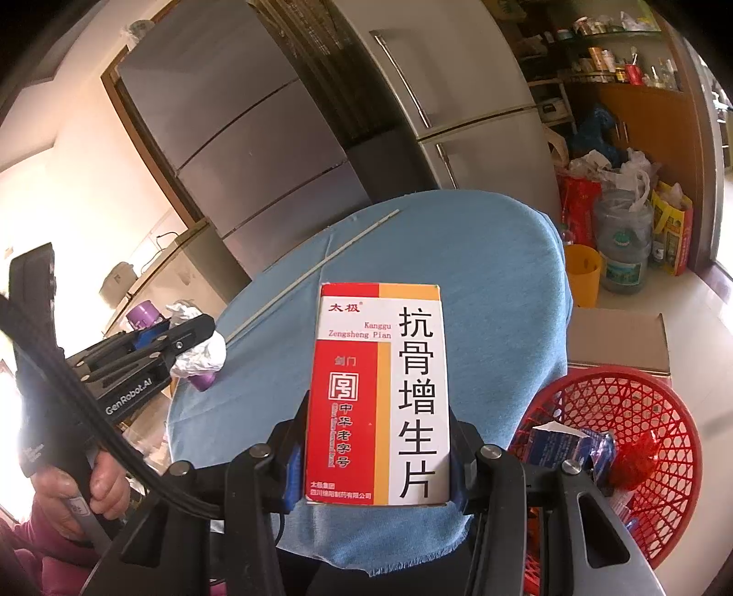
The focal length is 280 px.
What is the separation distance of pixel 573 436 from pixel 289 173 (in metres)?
0.98

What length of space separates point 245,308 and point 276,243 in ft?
1.23

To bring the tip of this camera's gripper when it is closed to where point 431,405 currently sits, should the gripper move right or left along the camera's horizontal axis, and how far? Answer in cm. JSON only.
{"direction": "right", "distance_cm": 1.9}

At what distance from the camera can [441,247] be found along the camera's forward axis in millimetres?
460

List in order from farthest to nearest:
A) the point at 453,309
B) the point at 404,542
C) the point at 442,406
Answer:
the point at 453,309, the point at 404,542, the point at 442,406

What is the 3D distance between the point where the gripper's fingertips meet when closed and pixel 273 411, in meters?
0.28

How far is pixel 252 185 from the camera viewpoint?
828 mm

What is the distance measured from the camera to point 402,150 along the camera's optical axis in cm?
135.6

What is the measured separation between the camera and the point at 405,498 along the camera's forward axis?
0.246 feet

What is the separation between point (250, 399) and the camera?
39.8cm

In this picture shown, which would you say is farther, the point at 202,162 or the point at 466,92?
the point at 202,162

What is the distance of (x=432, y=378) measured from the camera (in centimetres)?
9.4

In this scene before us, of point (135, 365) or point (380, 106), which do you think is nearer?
point (135, 365)

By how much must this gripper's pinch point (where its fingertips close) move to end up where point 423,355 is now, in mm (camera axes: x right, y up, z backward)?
(18, 25, 32)

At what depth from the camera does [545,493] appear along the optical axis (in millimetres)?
60

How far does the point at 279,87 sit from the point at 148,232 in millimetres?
1494

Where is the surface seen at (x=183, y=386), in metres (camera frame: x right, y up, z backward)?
(-0.449, -0.154, -0.556)

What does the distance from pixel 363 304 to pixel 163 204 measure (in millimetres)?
2000

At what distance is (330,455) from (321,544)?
195 mm

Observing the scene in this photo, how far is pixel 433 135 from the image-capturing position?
791 mm

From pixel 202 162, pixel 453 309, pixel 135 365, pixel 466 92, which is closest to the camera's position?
pixel 135 365

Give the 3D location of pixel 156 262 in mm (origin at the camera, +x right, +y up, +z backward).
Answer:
(-999, 276, -1015)

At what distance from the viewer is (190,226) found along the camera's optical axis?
1.49 meters

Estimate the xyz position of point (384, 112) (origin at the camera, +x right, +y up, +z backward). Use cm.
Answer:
(7.4, 116.6, -124.7)

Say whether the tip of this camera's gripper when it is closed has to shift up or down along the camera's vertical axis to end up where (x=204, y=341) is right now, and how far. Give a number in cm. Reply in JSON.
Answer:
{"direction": "up", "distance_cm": 2.2}

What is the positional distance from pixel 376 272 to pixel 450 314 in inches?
7.83

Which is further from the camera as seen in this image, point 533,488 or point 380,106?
point 380,106
